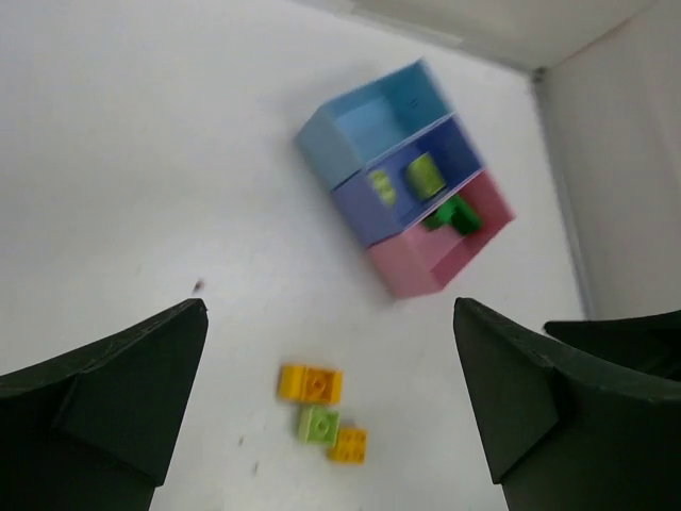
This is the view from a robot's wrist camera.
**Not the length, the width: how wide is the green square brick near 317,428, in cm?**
3.7

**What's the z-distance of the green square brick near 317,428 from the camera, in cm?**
38.4

